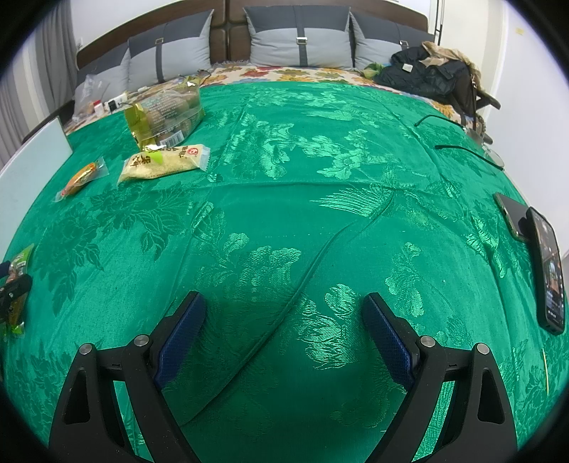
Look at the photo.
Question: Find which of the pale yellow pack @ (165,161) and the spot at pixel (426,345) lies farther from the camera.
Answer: The pale yellow pack @ (165,161) is the farther one.

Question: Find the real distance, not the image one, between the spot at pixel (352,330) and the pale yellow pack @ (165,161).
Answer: Approximately 21.2 centimeters.

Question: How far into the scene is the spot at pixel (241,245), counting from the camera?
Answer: Its depth is about 14.1 centimeters.

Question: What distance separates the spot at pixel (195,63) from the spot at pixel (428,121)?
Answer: roughly 115.3 centimeters

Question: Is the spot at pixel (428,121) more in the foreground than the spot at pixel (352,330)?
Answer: no

